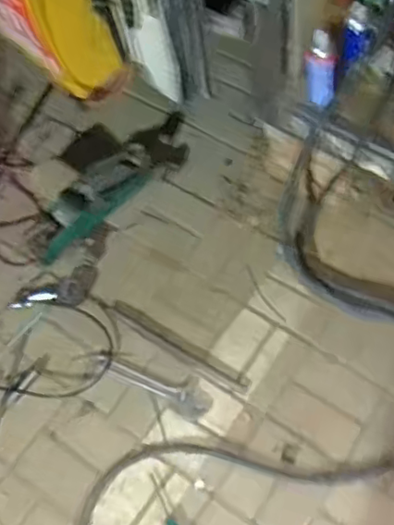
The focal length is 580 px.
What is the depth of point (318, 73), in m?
1.196
